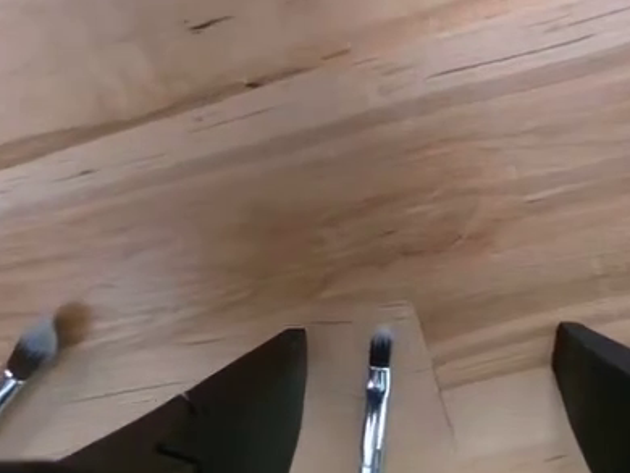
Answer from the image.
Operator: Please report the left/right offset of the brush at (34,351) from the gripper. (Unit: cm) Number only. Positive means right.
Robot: -7.9
